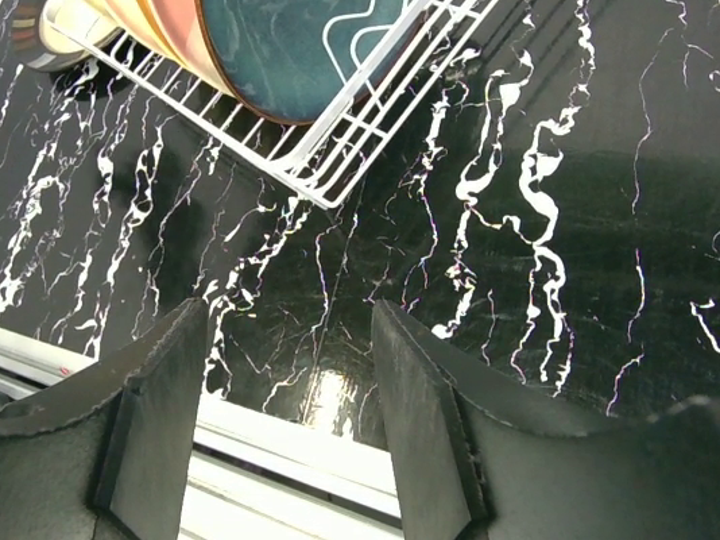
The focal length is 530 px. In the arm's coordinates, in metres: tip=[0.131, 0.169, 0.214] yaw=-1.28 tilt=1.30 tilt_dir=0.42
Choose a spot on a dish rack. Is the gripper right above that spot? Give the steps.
Dish rack: pixel (320, 159)
Going straight down, the gripper lands at: (434, 395)
Gap right in the image: about -0.069 m
Gap up in the image: about 0.182 m
Image right, in the arm's axes = (cos(yaw), sin(yaw)) = (cos(-1.28), sin(-1.28)) = (0.287, -0.958)
Image up, in the arm's axes = (-sin(yaw), cos(yaw)) = (0.958, 0.287)
Move = gap right * image right + gap up * image up = -0.069 * (0.287, -0.958) + 0.182 * (0.958, 0.287) = (0.155, 0.118) m
Target = tip + move = (0.131, 0.169) + (0.155, 0.118) = (0.286, 0.287) m
Length of the move = sqrt(0.155^2 + 0.118^2) = 0.195 m
Lined up (within 0.02 m)? 0.195 >= 0.02, so no
